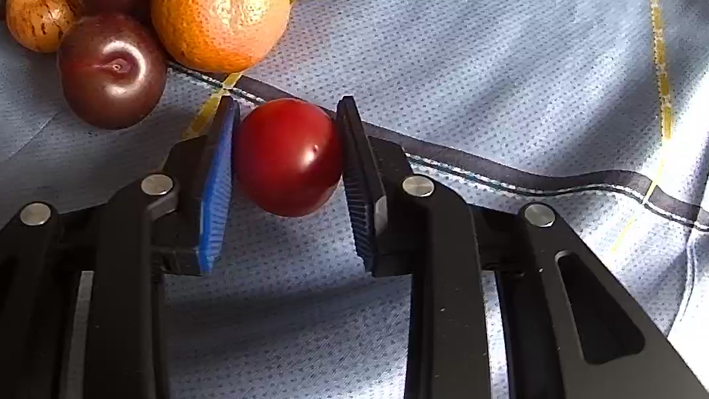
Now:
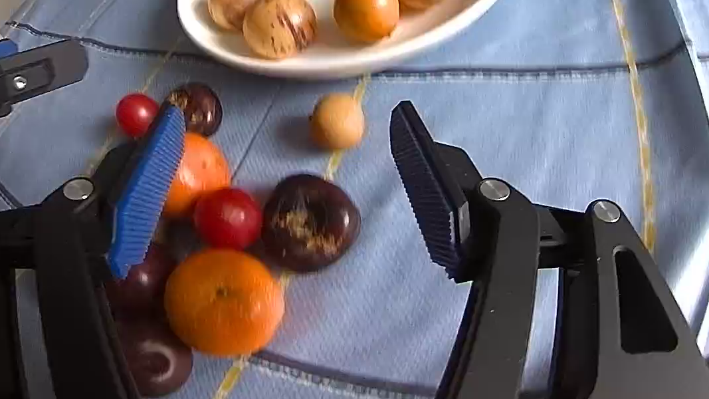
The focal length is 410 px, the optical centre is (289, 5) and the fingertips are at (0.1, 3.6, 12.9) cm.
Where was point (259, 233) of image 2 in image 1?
out of view
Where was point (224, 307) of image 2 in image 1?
out of view
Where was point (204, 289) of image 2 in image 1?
out of view
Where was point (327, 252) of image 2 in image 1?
out of view
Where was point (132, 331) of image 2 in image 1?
[106, 22]
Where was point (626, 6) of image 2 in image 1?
out of view
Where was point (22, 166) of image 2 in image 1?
out of view
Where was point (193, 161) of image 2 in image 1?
out of view
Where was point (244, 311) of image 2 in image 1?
out of view
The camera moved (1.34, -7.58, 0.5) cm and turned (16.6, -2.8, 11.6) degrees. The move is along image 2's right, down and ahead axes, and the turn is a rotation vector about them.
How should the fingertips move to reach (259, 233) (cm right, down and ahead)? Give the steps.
Same point in image 1: out of view, so can't triangulate
Depth: about 15.6 cm
Right of the camera: about -1.3 cm
Down from the camera: about 9.7 cm
Offset = (right, down, depth) - fingertips = (-1.3, 9.7, 15.6) - (0.1, 3.6, 12.9) = (-1.4, 6.1, 2.7) cm
Is that point where the fingertips would close? no
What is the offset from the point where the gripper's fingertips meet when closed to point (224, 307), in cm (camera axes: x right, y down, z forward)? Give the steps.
Same point in image 1: out of view, so can't triangulate
Depth: about 11.6 cm
Right of the camera: about -2.3 cm
Down from the camera: about 10.8 cm
Offset = (right, down, depth) - fingertips = (-2.3, 10.8, 11.6) - (0.1, 3.6, 12.9) = (-2.4, 7.2, -1.3) cm
Is that point where the fingertips would close? no
